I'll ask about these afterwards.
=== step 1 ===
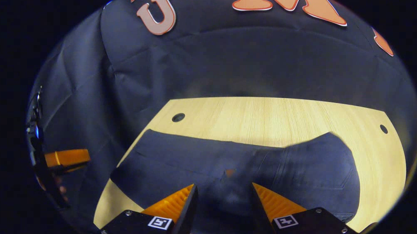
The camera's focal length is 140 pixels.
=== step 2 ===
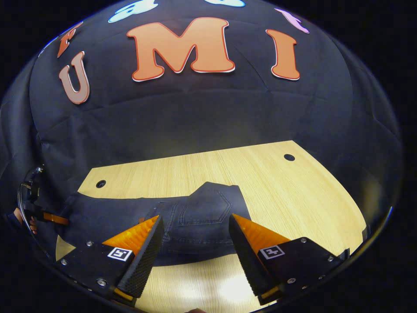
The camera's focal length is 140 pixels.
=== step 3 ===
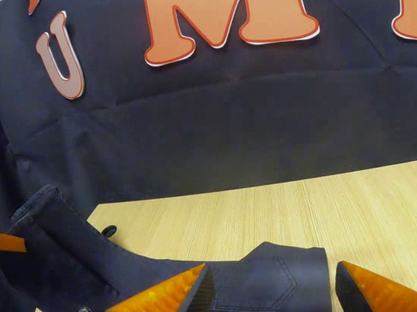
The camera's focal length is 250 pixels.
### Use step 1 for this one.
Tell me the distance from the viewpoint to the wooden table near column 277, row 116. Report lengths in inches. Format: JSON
{"answer_in": 15.1}

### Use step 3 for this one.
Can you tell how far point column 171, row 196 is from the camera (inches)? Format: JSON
{"answer_in": 28.5}

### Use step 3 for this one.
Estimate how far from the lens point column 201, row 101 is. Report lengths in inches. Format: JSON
{"answer_in": 20.1}

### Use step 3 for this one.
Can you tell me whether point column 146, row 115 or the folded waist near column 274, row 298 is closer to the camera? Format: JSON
{"answer": "folded waist near column 274, row 298"}

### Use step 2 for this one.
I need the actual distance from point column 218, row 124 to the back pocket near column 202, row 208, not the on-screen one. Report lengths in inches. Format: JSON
{"answer_in": 14.7}

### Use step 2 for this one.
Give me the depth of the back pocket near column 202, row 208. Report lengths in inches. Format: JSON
{"answer_in": 12.0}

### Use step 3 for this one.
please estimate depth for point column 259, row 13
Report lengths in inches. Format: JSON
{"answer_in": 14.3}

